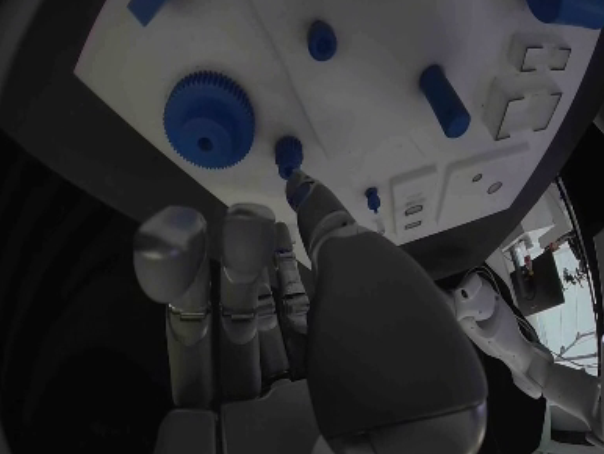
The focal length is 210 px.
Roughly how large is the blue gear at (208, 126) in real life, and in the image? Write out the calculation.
True span ≈ 5.1 cm
Opposite edges: (208, 72), (208, 168)
Span in the image = 168 - 72 = 96 px
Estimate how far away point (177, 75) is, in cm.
8.7
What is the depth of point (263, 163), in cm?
16.1
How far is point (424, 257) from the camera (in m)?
0.44
